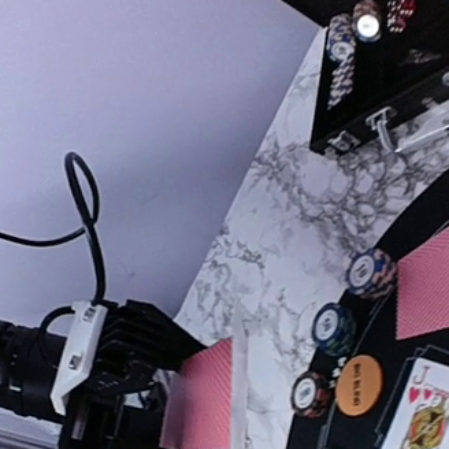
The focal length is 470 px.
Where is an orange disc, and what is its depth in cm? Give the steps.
Location: (359, 389)
Opposite edges: (349, 415), (369, 356)
Span in pixels = √((369 − 349)² + (415 − 356)²) = 62 px
Actual span ≈ 4.9 cm
Depth = focal length × actual span / span in pixels = 470 × 4.9 / 62 = 37.1 cm
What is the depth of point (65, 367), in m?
0.233
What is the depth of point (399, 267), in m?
0.365
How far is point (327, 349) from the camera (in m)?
0.386
